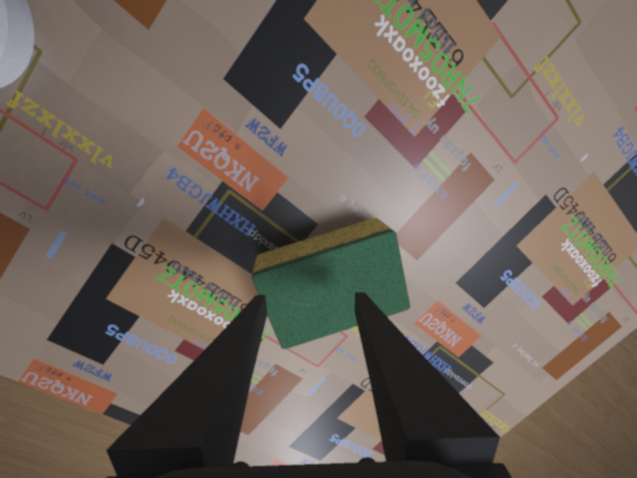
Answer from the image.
Is the point at (x=178, y=262) less than 170 mm from the gripper's fingertips? yep
For this image, determine the depth of the sponge. Use mm. Just the number. 204
how should the end effector move to reach the point at (x=441, y=110), relative to itself
Use mm. Just the number. Count right and up and forward as positive. 104, 127, 77
Tell me the end-effector-frame translation to the point at (x=362, y=424). Use mm. Just the number. Positive means right and up and forward. 59, -215, 71
Identify whether the sponge is left or right of the gripper in the image. right
